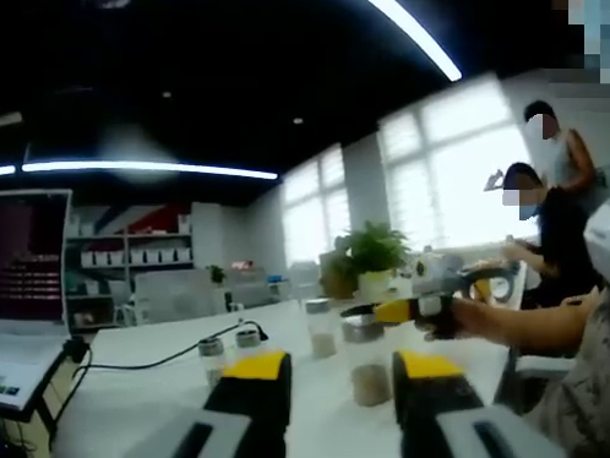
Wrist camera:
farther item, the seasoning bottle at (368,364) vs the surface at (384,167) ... The surface at (384,167)
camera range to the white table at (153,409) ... 0.3 meters
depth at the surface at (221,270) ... 3.1 meters
